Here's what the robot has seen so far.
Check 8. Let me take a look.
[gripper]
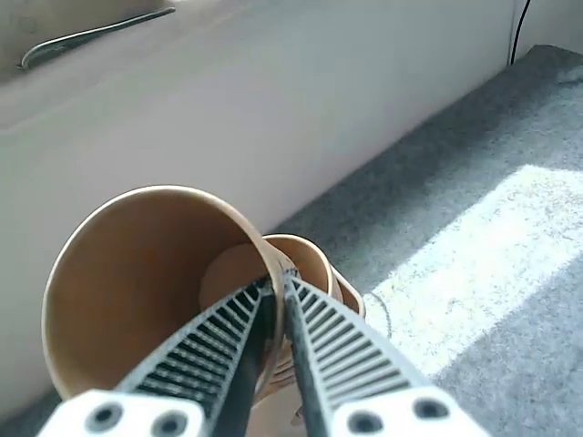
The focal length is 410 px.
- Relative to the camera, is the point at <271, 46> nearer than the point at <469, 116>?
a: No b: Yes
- b
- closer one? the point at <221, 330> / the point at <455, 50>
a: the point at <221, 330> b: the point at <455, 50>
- a
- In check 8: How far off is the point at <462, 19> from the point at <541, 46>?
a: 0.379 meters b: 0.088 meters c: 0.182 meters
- c
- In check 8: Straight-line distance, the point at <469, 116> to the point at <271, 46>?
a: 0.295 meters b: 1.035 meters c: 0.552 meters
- a
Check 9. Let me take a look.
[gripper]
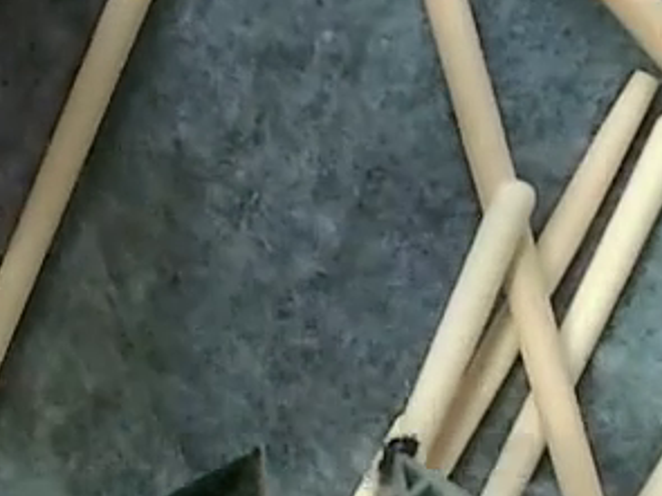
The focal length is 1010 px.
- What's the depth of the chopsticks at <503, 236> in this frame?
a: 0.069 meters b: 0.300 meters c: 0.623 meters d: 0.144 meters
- d
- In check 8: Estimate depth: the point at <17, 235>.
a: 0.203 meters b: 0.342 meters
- b
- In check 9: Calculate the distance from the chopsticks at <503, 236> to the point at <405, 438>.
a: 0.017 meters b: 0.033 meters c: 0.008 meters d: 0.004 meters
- b
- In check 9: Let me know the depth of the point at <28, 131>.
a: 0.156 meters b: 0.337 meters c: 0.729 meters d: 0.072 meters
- a
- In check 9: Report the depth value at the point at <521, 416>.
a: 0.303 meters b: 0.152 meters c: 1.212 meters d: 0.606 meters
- b
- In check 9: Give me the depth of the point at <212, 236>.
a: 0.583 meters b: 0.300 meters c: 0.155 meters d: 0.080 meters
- c
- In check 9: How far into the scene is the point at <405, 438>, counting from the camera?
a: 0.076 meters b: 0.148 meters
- b
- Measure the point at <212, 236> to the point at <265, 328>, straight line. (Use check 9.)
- 0.016 meters.
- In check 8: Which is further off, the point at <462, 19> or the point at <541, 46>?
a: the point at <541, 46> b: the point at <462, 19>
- a
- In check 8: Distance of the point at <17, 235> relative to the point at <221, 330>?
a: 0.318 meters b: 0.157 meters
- a
